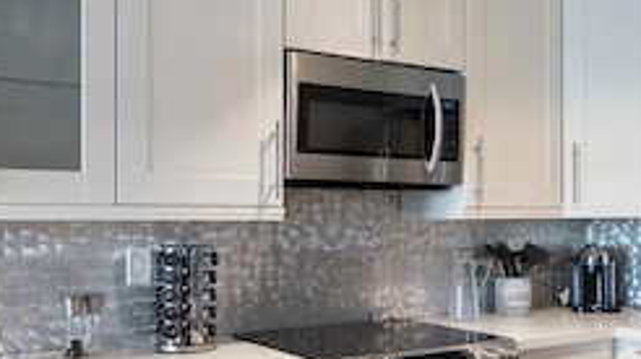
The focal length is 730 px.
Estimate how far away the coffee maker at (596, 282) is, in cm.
319.7
